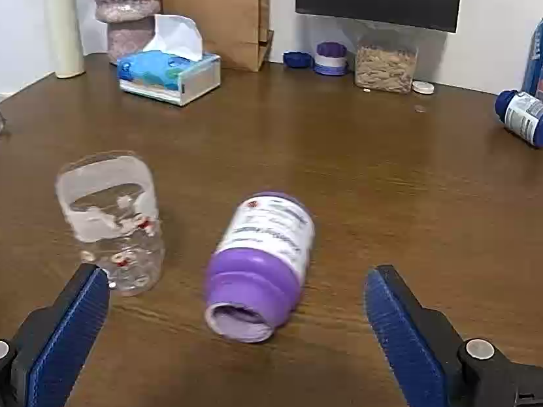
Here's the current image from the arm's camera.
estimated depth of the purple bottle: 9 inches
